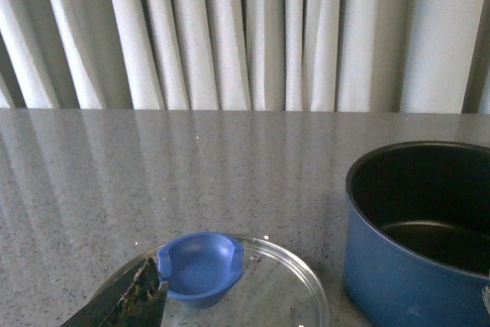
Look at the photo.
[request] How far do the arm's fingertips sit from the pot at (431, 313)?
[reply] 6.1 inches
[request] In a straight line, how far is the blue knob at (201, 267) from the fingertips?
[reply] 7.0 inches
